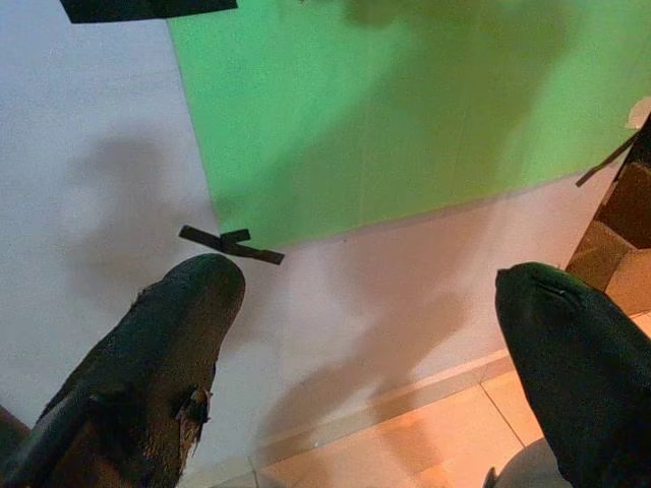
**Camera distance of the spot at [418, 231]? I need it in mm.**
558 mm

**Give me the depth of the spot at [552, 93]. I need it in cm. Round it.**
49 cm

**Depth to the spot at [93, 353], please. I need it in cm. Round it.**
7 cm

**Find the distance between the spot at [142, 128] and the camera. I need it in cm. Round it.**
34 cm

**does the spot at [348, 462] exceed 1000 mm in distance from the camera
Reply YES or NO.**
NO

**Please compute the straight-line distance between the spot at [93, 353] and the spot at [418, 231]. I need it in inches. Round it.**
20 in

